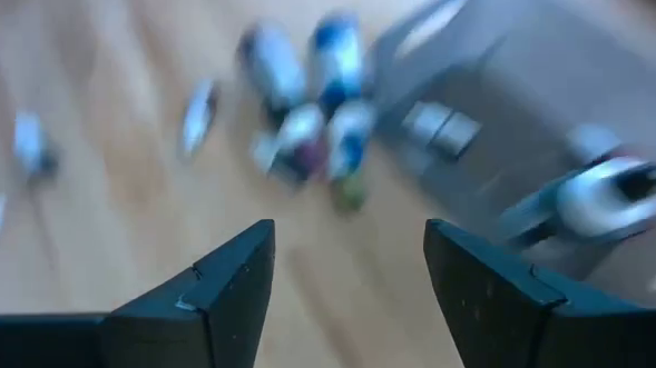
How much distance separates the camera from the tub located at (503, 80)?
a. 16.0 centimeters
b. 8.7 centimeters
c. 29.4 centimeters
c.
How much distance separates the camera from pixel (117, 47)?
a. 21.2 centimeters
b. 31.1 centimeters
b.
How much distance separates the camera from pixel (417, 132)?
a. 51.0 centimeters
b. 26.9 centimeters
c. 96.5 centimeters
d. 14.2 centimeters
b.
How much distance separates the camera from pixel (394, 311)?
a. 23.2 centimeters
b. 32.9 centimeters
a.
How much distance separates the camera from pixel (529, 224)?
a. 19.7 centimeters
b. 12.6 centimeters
a.
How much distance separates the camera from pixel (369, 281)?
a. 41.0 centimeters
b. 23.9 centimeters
b.
